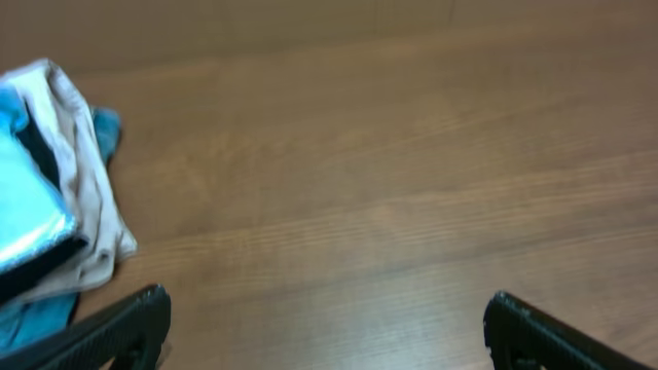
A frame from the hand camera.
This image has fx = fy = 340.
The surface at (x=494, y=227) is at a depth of 32.1 cm.
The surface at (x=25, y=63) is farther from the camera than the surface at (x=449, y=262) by 23.7 cm.
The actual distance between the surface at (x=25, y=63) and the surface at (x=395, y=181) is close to 62.0 cm.
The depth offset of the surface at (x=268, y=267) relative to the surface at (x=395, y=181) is -6.4 cm.
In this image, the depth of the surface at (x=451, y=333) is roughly 25.8 cm.
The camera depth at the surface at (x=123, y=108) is 48.0 cm.
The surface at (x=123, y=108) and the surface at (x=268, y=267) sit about 35.4 cm from each other.
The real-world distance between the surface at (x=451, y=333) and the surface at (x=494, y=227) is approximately 11.6 cm.
